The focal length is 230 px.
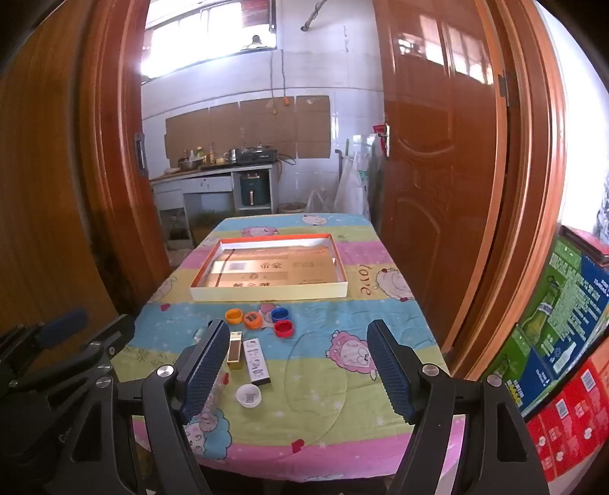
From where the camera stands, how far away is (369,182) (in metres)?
1.736

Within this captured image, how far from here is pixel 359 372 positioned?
284 mm

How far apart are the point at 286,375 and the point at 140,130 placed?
21.68 inches

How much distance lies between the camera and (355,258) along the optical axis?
0.559 m

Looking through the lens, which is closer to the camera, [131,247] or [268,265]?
[131,247]

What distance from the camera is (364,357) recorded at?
1.000 feet

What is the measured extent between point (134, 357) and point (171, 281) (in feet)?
0.749

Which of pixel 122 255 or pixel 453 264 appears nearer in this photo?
pixel 122 255

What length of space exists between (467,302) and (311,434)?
2.018 ft

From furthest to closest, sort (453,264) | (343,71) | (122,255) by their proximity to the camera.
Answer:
(343,71)
(453,264)
(122,255)

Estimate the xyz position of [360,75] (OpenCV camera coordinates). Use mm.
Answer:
(601, -1856, 1757)

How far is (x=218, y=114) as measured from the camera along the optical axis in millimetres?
1977

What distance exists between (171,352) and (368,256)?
47.8cm

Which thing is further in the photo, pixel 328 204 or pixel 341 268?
pixel 328 204

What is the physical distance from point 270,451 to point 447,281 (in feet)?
2.339

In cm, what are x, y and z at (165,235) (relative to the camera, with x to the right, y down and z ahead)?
(-140.3, -26.8, 215.7)

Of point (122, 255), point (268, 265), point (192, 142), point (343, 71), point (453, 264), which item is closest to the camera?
point (122, 255)

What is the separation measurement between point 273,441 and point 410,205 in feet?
3.214

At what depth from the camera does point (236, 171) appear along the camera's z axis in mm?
1827

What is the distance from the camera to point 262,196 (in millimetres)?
1982

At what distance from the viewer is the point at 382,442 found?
19.1 cm

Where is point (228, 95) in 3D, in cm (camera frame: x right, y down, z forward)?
(-73.6, -169.3, 188.1)

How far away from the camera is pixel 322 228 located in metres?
0.738
